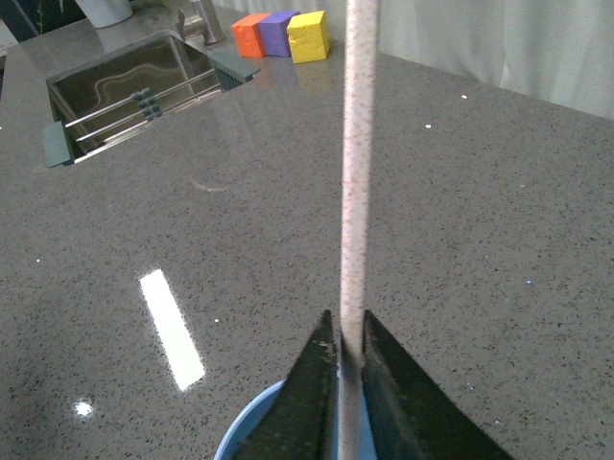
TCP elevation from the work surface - 16 cm.
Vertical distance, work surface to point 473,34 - 5 cm.
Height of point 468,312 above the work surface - 0 cm.
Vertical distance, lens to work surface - 25 cm.
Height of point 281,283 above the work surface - 0 cm.
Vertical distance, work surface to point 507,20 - 7 cm.
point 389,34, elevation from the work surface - 3 cm.
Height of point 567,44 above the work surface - 6 cm.
